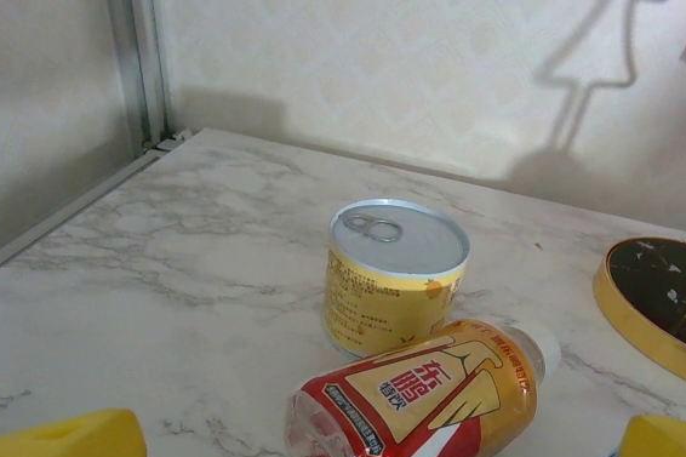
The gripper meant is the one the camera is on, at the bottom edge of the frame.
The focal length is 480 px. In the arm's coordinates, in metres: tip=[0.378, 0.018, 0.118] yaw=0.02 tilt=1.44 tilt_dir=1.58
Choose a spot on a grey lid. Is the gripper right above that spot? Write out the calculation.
Grey lid: pixel (394, 267)
Spot straight below the gripper: below the image
Offset right in the image ≈ 0.012 m
Offset up in the image ≈ 0.130 m
Image right, in the arm's axes = (cos(yaw), sin(yaw)) = (cos(0.02), sin(0.02)) = (1.000, 0.020)
Image up, in the arm's axes = (-sin(yaw), cos(yaw)) = (-0.020, 1.000)
Move = offset right × image right + offset up × image up = 0.012 × (1.000, 0.020) + 0.130 × (-0.020, 1.000) = (0.009, 0.130) m
Target = tip + move = (0.378, 0.018) + (0.009, 0.130) = (0.387, 0.148) m
Length of the move = √(0.009² + 0.130²) = 0.130 m
Lined up (within 0.02 m)? 0.130 ≥ 0.02, so no
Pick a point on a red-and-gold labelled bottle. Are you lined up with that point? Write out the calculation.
Red-and-gold labelled bottle: pixel (421, 418)
Spot straight below the gripper: below the image
Offset right in the image ≈ 0.021 m
Offset up in the image ≈ 0.047 m
Image right, in the arm's axes = (cos(yaw), sin(yaw)) = (cos(0.02), sin(0.02)) = (1.000, 0.020)
Image up, in the arm's axes = (-sin(yaw), cos(yaw)) = (-0.020, 1.000)
Move = offset right × image right + offset up × image up = 0.021 × (1.000, 0.020) + 0.047 × (-0.020, 1.000) = (0.020, 0.047) m
Target = tip + move = (0.378, 0.018) + (0.020, 0.047) = (0.398, 0.065) m
Length of the move = √(0.020² + 0.047²) = 0.051 m
Lined up (within 0.02 m)? 0.051 ≥ 0.02, so no
